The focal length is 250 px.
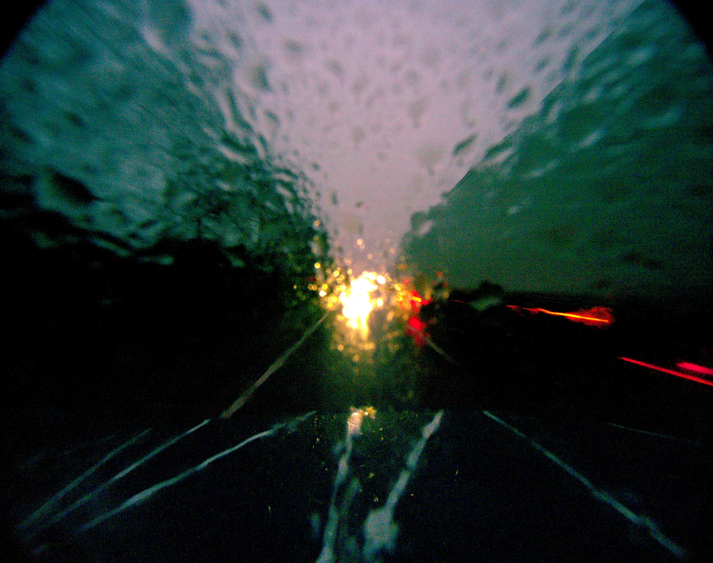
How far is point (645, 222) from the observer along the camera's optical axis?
7.08ft

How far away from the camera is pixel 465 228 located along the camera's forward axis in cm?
583

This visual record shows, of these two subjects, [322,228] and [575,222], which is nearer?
[575,222]

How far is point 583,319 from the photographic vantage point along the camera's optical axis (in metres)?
2.67

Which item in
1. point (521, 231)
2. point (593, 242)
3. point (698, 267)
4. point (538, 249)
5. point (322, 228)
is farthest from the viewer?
point (322, 228)

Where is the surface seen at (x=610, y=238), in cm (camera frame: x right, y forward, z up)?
(248, 245, 45)

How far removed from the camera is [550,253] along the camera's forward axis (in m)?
3.22

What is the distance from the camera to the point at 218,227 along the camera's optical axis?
654 inches

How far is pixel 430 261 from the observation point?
8613 millimetres

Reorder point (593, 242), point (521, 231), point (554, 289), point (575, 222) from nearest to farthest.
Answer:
point (593, 242) → point (575, 222) → point (554, 289) → point (521, 231)

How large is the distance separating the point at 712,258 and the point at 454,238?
486cm

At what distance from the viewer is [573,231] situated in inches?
113

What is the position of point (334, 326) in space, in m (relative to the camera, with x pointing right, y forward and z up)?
(-0.93, 9.77, -1.64)

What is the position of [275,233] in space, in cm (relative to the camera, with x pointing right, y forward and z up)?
(-750, 2279, 458)

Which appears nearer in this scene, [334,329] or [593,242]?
[593,242]

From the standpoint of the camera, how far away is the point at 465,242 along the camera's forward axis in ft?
18.6

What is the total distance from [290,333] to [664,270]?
9.40 m

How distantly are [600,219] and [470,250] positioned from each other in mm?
2877

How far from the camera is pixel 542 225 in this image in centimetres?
332

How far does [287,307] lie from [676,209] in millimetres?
18762

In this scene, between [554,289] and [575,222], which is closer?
[575,222]

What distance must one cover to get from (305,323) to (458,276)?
7.55 metres

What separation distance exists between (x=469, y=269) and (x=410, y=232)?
6427 millimetres
